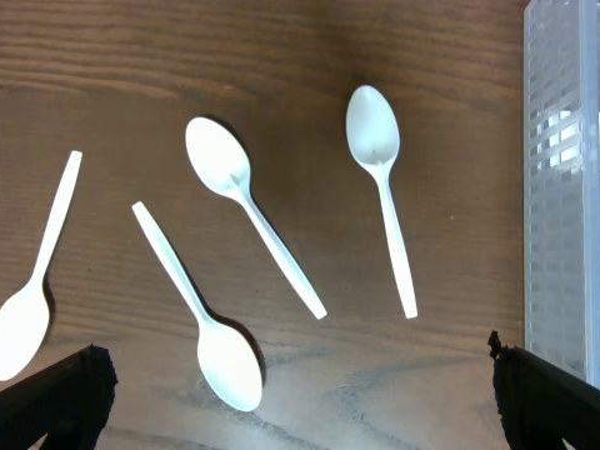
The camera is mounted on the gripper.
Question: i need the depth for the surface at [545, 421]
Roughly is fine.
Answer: 77mm

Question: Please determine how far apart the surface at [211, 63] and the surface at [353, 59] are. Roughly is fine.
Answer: 109mm

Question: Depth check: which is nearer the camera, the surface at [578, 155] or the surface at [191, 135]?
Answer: the surface at [578, 155]

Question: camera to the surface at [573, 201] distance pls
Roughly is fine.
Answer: 229mm

